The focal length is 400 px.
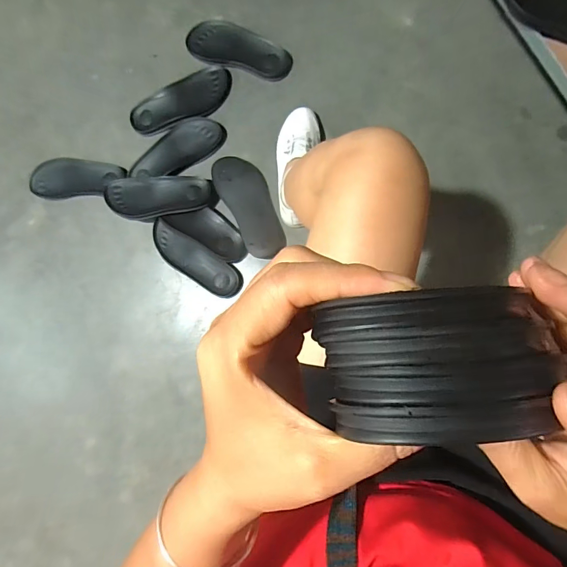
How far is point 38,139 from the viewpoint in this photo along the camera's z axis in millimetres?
901

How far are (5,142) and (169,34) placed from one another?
0.445 m

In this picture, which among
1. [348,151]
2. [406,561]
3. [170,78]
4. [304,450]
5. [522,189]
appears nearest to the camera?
[304,450]

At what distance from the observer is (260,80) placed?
852 mm

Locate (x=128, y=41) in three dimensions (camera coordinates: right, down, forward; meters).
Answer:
(-0.355, -0.554, 0.909)

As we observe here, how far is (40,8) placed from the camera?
92.8 cm

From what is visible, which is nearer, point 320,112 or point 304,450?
point 304,450

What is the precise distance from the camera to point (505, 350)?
0.129 meters

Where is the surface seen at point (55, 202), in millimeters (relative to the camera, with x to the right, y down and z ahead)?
(-519, -185, 906)

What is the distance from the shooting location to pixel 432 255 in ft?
2.578

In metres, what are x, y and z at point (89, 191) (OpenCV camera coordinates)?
(-0.437, -0.208, 0.893)

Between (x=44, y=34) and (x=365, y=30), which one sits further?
(x=44, y=34)

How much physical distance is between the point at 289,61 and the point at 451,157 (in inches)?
15.35

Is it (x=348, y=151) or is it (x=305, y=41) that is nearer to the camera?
(x=348, y=151)

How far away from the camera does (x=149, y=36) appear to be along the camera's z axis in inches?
35.54

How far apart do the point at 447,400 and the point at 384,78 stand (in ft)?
2.695

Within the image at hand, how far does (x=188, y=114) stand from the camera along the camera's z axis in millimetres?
864

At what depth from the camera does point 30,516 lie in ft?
2.917

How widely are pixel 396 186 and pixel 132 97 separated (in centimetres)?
74.8

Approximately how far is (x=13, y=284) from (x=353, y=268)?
1003mm

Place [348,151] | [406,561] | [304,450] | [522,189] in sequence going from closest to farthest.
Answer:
[304,450] → [406,561] → [348,151] → [522,189]

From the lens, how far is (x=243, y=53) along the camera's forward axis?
2.791 feet

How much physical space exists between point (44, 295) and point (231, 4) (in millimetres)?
786
